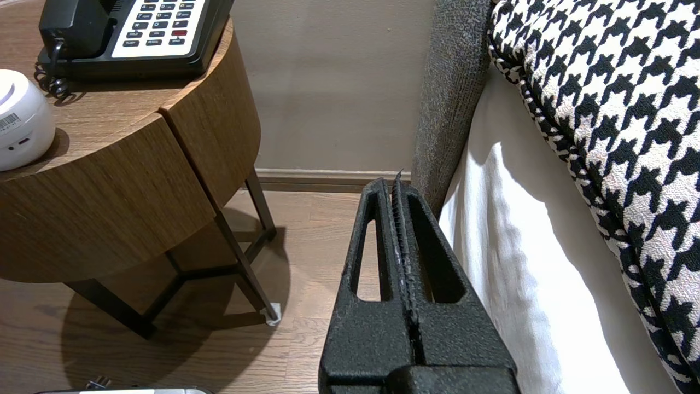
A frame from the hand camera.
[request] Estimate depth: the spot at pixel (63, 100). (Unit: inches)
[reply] From where the picture was taken, the spot at pixel (63, 100) is about 13.6 inches away.
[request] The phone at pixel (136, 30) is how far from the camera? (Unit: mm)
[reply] The depth of the phone at pixel (136, 30) is 356 millimeters.
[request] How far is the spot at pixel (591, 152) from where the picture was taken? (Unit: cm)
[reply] Looking through the camera, the spot at pixel (591, 152) is about 22.2 centimeters away.
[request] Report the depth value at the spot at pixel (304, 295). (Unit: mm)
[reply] In camera coordinates, the spot at pixel (304, 295) has a depth of 796 millimeters.
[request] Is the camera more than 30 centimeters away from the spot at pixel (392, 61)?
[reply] Yes.
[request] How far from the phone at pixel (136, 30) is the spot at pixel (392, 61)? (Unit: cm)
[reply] The spot at pixel (392, 61) and the phone at pixel (136, 30) sit about 40.4 centimeters from each other.
